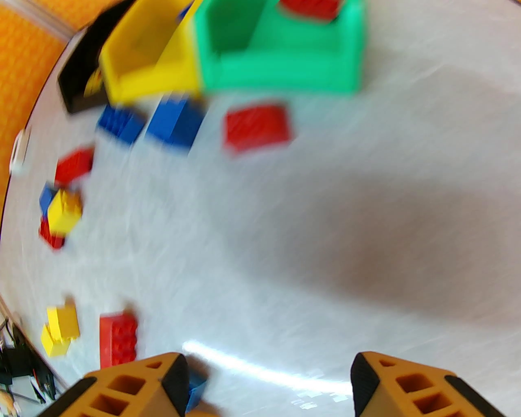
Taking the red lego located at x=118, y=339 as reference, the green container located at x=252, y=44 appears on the right side in the photo.
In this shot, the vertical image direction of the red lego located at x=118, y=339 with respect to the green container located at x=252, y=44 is down.
